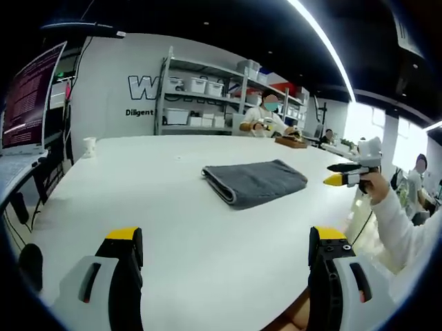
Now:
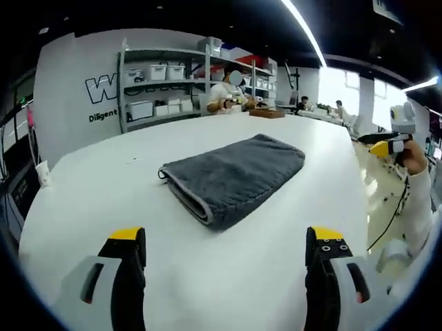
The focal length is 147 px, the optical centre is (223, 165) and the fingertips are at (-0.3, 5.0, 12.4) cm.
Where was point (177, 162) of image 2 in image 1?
[215, 167]
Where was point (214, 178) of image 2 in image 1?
[240, 180]
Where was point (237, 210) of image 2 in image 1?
[252, 199]
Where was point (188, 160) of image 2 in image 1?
[224, 167]
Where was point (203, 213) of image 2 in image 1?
[230, 197]
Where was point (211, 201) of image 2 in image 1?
[236, 190]
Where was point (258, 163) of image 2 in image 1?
[271, 178]
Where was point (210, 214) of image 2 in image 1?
[235, 197]
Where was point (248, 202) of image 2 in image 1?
[259, 197]
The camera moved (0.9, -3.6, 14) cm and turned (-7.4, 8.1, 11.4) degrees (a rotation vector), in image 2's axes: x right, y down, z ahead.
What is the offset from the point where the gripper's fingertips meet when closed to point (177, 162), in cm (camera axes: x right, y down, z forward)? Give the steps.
In image 1: (215, 167)
Lens distortion: too large to triangulate
Depth ≈ 30.9 cm
Right of the camera ≈ -10.1 cm
Down from the camera ≈ -0.6 cm
From the fingertips = (right, down, depth) - fingertips = (-10.1, -0.6, 30.9) - (-0.3, 5.0, 12.4) = (-9.8, -5.6, 18.5) cm
Between the fingers? no
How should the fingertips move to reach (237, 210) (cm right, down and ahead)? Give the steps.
In image 1: (252, 199)
Lens distortion: small
Without the rotation = (252, 199) rotated by (7.4, -8.1, -11.4) degrees = (235, 175)
Parallax in y = 175 - 210 = -35 px
Pixels from centre = 175 - 165 = 10 px
Depth = (focal length × move down - pixels from centre × move ahead) / parallax = (147 × (-3.6) - 10 × 14) / (-35) = (-529.2 - 140) / (-35) = -669.2 / (-35) = 19.1 cm
Right of the camera ≈ 1.9 cm
Down from the camera ≈ 6.1 cm
From the fingertips = (right, down, depth) - fingertips = (1.9, 6.1, 19.1) - (-0.3, 5.0, 12.4) = (2.2, 1.1, 6.7) cm
Between the fingers? no
